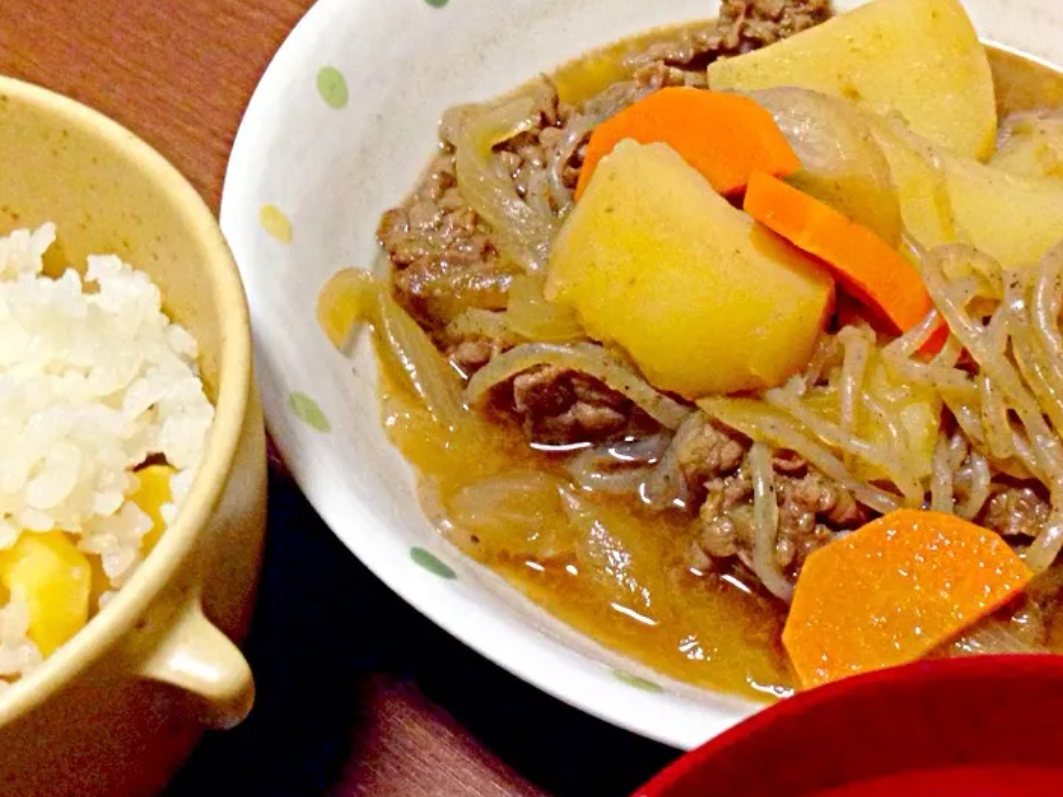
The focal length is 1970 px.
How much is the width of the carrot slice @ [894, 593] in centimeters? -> The carrot slice @ [894, 593]: about 2.4 centimetres.
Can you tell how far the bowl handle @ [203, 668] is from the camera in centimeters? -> Somewhere near 26.7 centimetres.
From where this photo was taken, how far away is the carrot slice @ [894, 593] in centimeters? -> 33.7 centimetres.
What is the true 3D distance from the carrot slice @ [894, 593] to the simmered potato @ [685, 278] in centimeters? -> 6.4 centimetres or so.
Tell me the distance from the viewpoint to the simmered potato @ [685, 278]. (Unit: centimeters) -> Somewhere near 33.6 centimetres.
